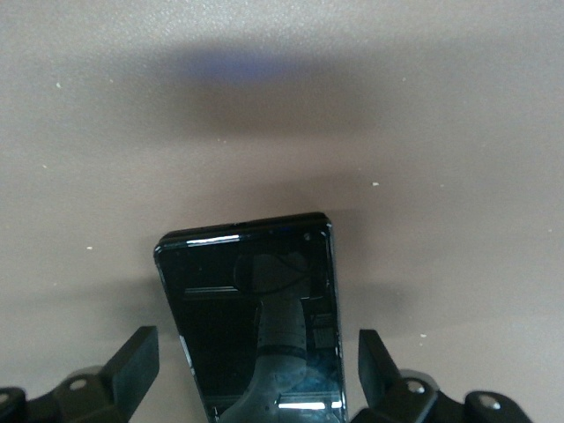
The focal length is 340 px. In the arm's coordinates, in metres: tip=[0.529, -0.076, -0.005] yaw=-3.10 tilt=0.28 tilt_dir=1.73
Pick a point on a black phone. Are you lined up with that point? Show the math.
Black phone: pixel (256, 309)
Where the gripper would land: (261, 337)
Offset right in the picture ≈ -0.001 m
Offset up in the picture ≈ 0.025 m
Picture right, in the arm's axes = (cos(yaw), sin(yaw)) = (cos(-3.10), sin(-3.10)) = (-0.999, -0.042)
Picture up, in the arm's axes = (-sin(yaw), cos(yaw)) = (0.042, -0.999)
Move = offset right × picture right + offset up × picture up = -0.001 × (-0.999, -0.042) + 0.025 × (0.042, -0.999) = (0.002, -0.025) m
Goal = tip + move = (0.529, -0.076) + (0.002, -0.025) = (0.531, -0.101) m
Length of the move = √(0.002² + (-0.025)²) = 0.025 m
Lined up (within 0.02 m)? 0.025 ≥ 0.02, so no
